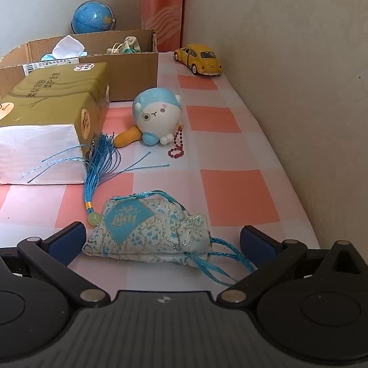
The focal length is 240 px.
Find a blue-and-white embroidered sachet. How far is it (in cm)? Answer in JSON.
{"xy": [150, 230], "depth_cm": 12.9}
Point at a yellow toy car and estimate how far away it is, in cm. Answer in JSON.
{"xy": [200, 59], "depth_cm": 35.4}
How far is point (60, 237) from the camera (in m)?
0.105
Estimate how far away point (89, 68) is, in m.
0.219
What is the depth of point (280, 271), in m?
0.066
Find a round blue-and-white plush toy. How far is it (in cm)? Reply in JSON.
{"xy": [156, 115], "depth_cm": 20.3}
